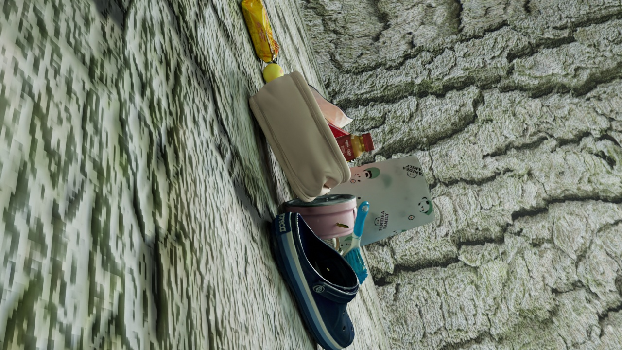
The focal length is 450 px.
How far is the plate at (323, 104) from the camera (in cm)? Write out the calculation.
Edges: (290, 73), (347, 124)
Physical size ≈ 20.2 cm
Apparent size = √((347 - 290)² + (124 - 73)²) = 76 px
Depth = focal length · physical size / apparent size = 450 · 20.2 / 76 = 119.6 cm
